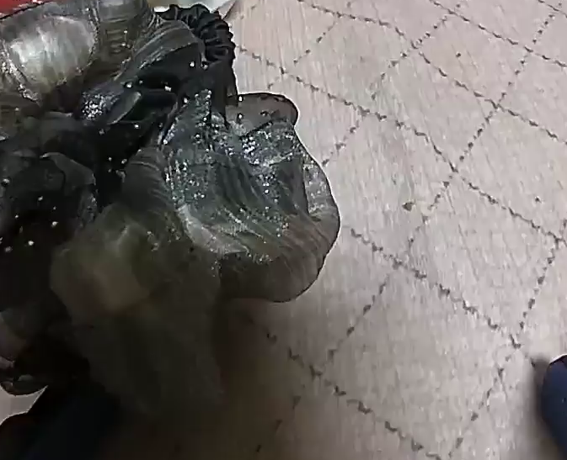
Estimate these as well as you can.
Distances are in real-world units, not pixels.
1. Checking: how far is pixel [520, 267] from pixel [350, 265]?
4 centimeters
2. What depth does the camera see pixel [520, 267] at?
12 centimeters
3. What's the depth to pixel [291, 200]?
10 centimeters
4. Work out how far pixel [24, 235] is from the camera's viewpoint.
9 centimeters
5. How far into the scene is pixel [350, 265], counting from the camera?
12 centimeters
